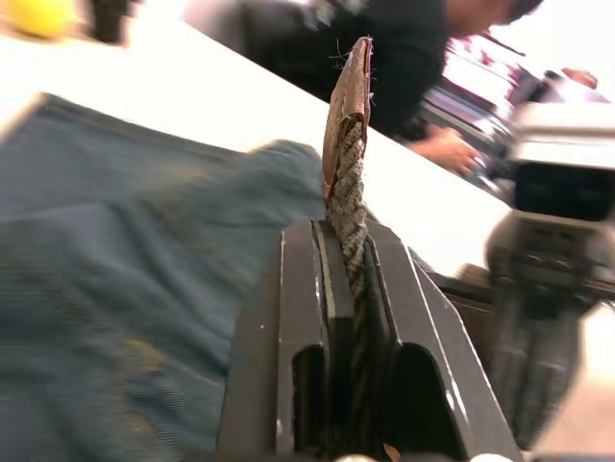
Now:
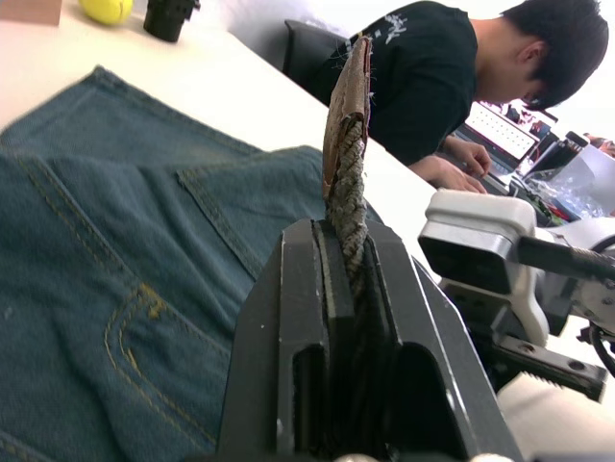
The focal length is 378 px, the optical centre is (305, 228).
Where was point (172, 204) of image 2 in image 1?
[148, 240]
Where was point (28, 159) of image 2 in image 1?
out of view
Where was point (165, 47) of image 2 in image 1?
[114, 53]
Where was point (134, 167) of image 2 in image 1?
[103, 206]
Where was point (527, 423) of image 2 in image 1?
hidden
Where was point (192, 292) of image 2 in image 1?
[185, 333]
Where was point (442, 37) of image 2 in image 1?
out of view
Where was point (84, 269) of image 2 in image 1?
[67, 338]
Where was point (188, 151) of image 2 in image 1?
[158, 169]
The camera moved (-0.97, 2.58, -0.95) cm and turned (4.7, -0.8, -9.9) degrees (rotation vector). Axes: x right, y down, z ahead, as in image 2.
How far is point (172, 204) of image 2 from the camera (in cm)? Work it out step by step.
In image 1: (148, 240)
Lens distortion: small
Without the rotation = (148, 240) rotated by (-4.7, 0.8, 9.9) degrees = (151, 244)
Parallax in y = 244 − 204 = 40 px
Pixels from centre = 244 − 228 = 16 px
Depth = (focal length × move down − pixels from centre × move ahead) / parallax = (378 × 2.58 − 16 × (-0.95)) / 40 = (975.24 − (-15.2)) / 40 = 990.44 / 40 = 24.8 cm
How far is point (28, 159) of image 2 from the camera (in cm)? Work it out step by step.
In image 1: out of view, so can't triangulate
Estimated depth ≈ 19.7 cm
